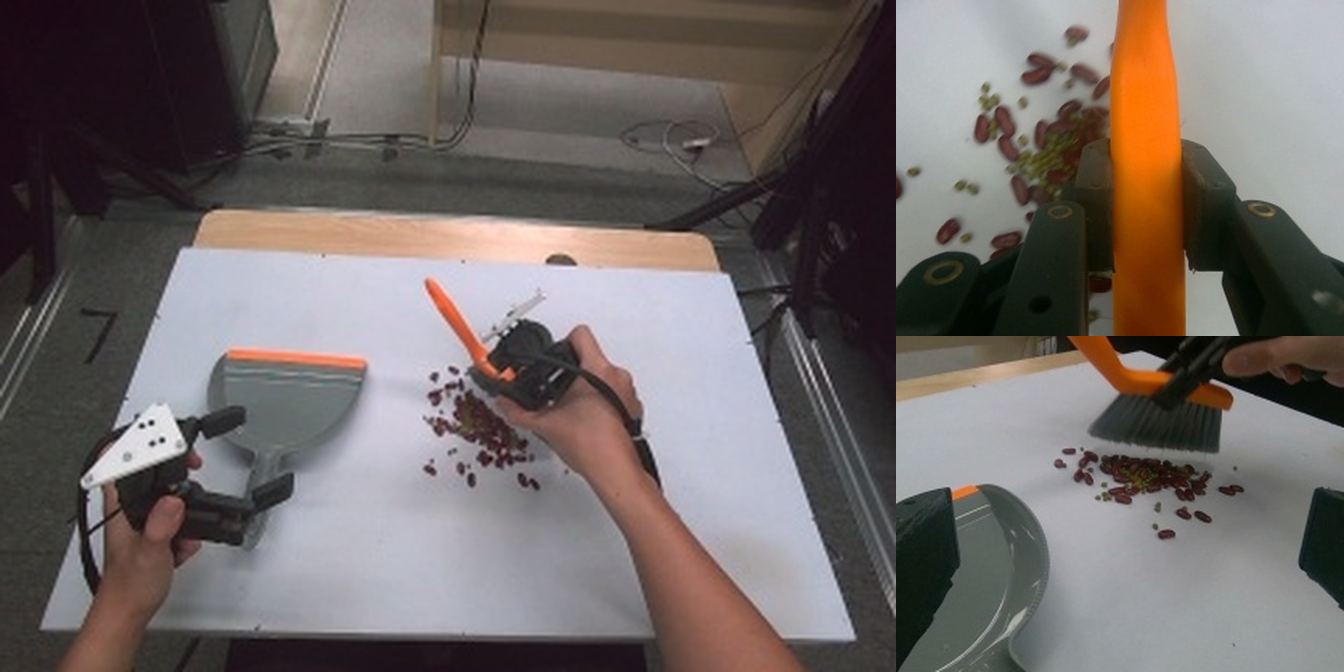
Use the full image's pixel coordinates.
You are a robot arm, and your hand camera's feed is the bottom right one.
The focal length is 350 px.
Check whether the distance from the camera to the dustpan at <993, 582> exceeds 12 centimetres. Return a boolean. True
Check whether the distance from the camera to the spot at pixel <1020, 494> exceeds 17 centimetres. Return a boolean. True
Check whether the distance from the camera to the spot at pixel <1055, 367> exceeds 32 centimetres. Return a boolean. True
